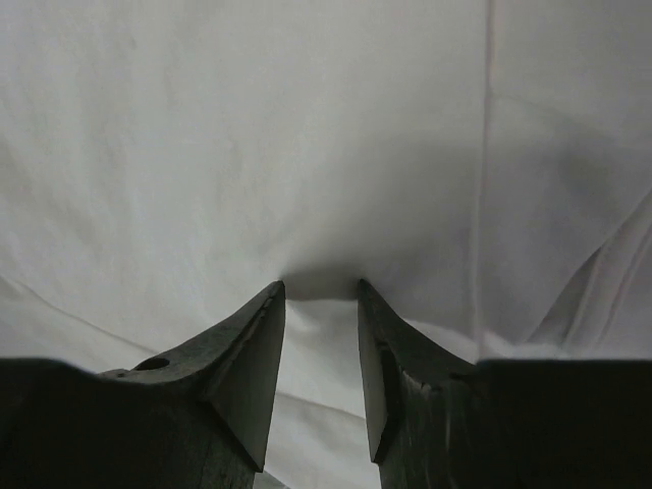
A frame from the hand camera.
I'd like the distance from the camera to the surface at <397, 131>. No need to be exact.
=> Around 5 in
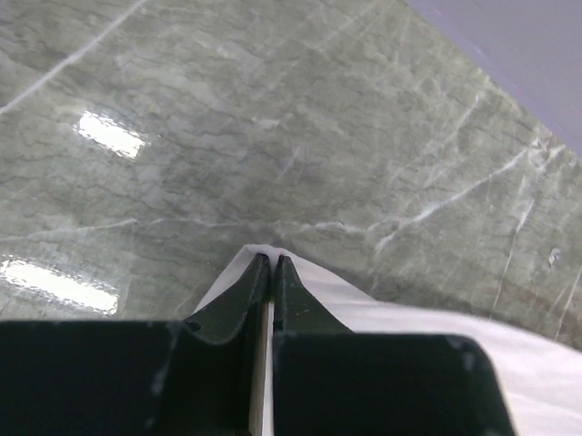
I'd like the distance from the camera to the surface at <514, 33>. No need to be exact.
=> Around 9 in
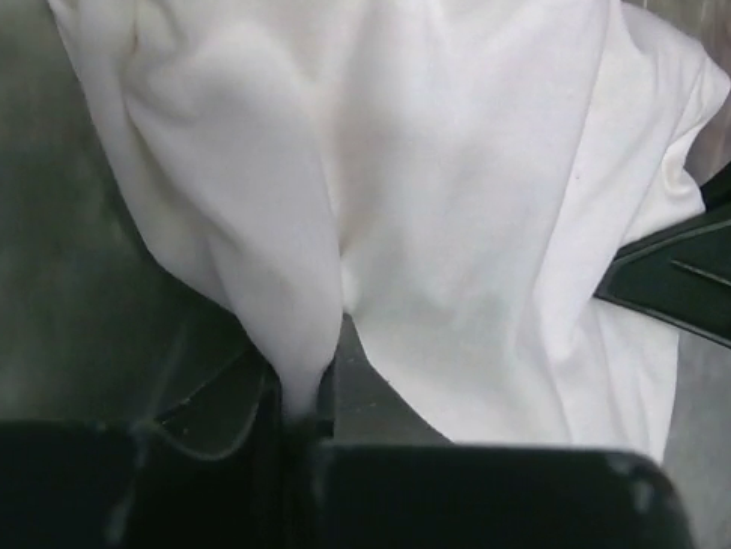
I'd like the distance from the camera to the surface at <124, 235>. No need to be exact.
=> Around 5 in
